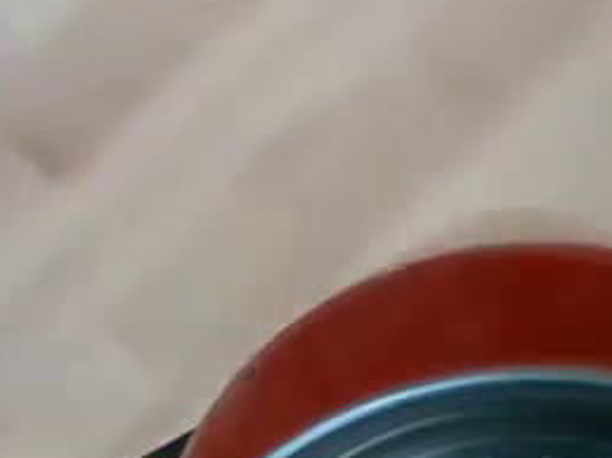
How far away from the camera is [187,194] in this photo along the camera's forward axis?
0.296 m

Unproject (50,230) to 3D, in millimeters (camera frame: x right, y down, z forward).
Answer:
(-92, 1, 297)

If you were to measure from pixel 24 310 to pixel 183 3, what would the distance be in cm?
12.7

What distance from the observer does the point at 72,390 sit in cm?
29.2

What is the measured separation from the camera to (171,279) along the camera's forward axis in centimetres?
29.4

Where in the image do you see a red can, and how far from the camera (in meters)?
(549, 376), 0.052 meters

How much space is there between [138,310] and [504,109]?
0.159 m

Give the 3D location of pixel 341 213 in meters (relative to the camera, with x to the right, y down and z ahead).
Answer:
(0.014, -0.005, 0.294)

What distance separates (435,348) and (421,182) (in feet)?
0.790

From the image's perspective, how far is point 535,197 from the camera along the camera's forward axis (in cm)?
29.2

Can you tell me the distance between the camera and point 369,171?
29.5cm

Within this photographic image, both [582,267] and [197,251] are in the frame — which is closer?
[582,267]

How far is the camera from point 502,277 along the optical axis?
0.208 feet

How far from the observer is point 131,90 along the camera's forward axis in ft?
0.984

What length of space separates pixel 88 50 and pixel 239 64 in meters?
0.055

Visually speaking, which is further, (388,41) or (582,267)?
(388,41)

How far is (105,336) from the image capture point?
29.3 cm
